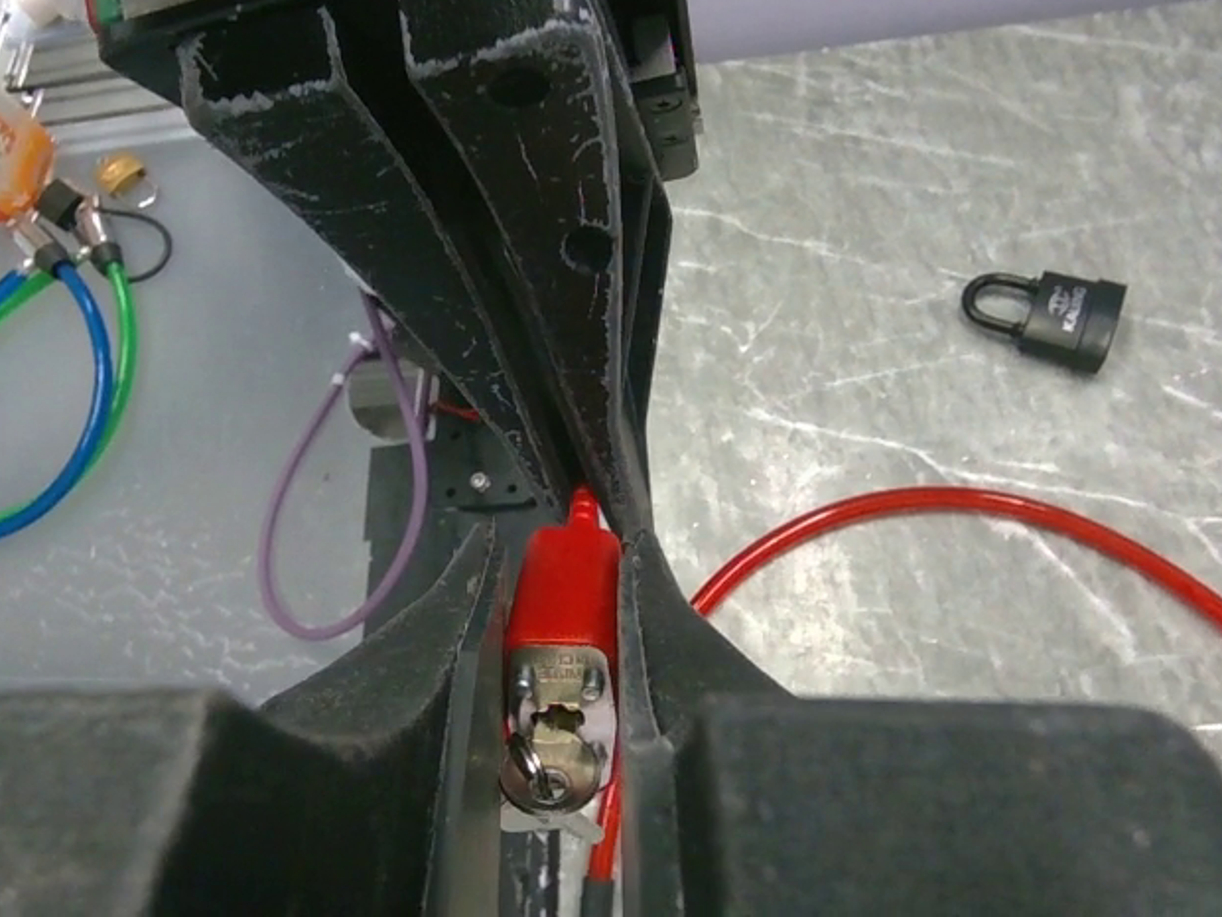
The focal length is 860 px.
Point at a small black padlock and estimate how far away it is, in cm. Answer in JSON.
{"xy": [1067, 326], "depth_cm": 50.8}
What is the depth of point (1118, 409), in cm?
50.8
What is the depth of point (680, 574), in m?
0.512
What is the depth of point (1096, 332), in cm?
50.1
